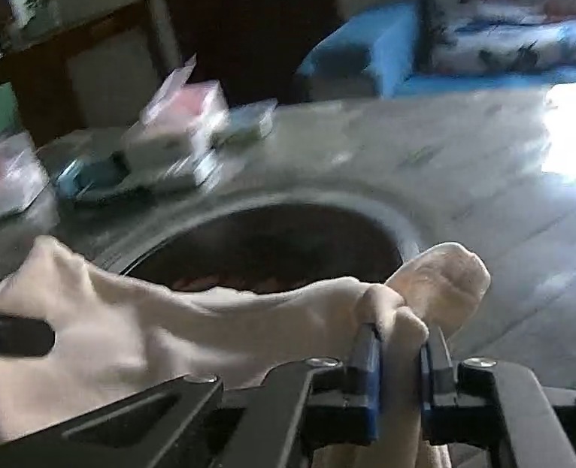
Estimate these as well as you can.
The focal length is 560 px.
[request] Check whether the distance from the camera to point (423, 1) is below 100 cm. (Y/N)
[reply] N
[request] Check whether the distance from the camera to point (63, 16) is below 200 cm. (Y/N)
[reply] N
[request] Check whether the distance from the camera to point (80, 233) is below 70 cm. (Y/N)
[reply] Y
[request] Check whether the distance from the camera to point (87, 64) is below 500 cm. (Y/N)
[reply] Y
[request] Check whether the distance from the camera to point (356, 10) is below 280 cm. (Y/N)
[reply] Y
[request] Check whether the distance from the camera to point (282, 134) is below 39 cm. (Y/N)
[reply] N
